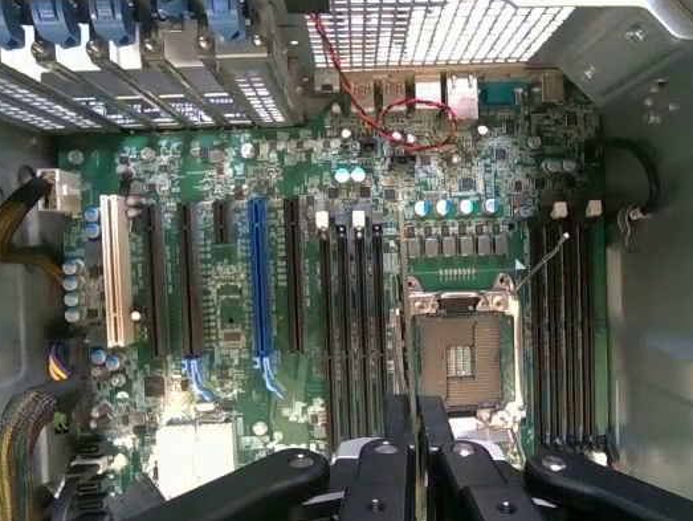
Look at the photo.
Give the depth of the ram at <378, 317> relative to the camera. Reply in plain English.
Measured from the camera, the ram at <378, 317> is 0.310 m away.
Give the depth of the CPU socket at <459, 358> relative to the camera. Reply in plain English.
Measured from the camera, the CPU socket at <459, 358> is 0.309 m away.
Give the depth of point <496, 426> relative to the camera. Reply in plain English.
Measured from the camera, point <496, 426> is 0.305 m away.
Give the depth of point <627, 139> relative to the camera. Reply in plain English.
Measured from the camera, point <627, 139> is 0.280 m away.
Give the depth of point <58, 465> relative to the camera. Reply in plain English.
Measured from the camera, point <58, 465> is 0.306 m away.
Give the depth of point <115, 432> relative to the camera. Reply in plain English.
Measured from the camera, point <115, 432> is 0.315 m away.
